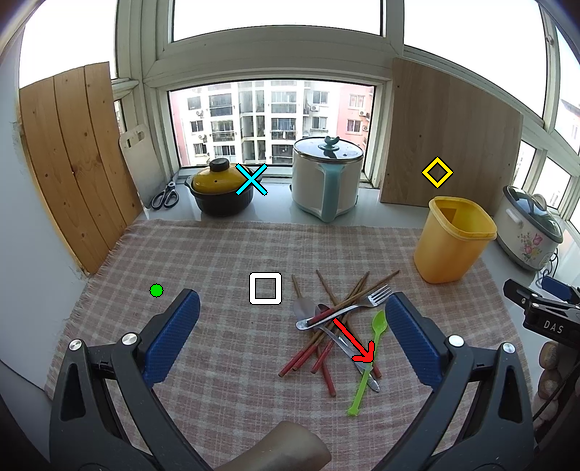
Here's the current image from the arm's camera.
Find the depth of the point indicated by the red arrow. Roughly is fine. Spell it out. Twenty-six centimetres
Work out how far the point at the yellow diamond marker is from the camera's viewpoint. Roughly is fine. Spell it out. Fifty-three centimetres
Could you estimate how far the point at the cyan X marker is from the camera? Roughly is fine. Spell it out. Fifty-three centimetres
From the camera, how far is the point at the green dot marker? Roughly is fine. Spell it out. Thirty-five centimetres
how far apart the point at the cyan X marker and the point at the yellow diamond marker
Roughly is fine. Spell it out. Fifty-two centimetres
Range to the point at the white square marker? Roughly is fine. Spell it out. Thirty-seven centimetres
